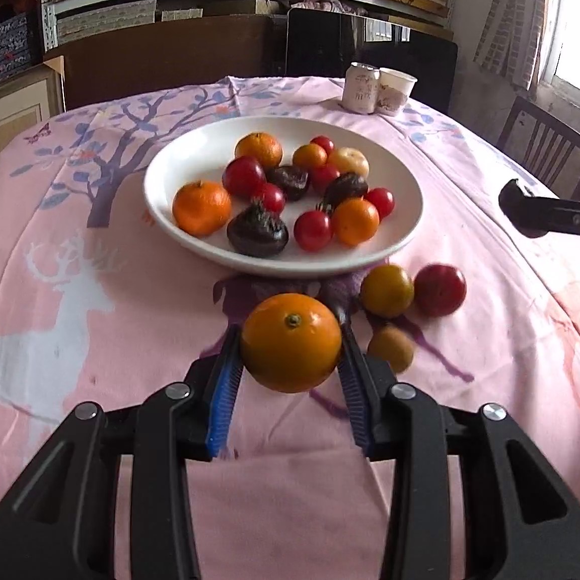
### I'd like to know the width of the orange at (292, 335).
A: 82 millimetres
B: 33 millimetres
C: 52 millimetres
B: 33 millimetres

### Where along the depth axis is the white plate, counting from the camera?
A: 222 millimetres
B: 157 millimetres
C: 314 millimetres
C: 314 millimetres

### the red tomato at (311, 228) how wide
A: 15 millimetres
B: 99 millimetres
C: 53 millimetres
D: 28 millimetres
D: 28 millimetres

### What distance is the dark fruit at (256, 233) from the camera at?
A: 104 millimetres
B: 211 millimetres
B: 211 millimetres

